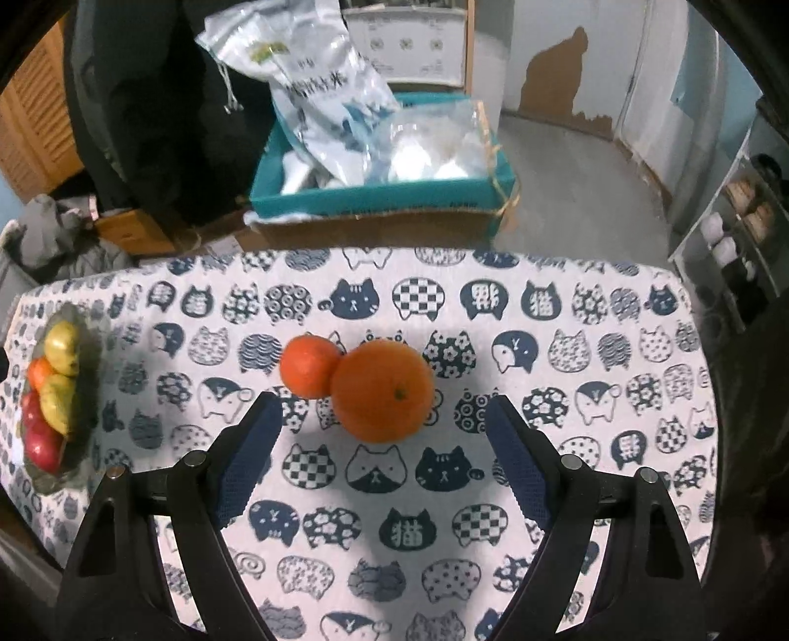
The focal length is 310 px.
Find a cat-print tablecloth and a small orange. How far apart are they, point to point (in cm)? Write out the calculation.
Cat-print tablecloth: at (444, 517), depth: about 17.8 cm
Small orange: at (308, 366), depth: about 19.2 cm
Gap across the image: about 14.2 cm
Depth gap = 19.2 - 17.8 = 1.4 cm
Total distance = sqrt(gap across the image^2 + depth gap^2) = sqrt(14.2^2 + 1.4^2) = 14.3 cm
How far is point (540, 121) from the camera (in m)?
1.13
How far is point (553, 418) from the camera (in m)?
0.20
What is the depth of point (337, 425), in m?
0.21
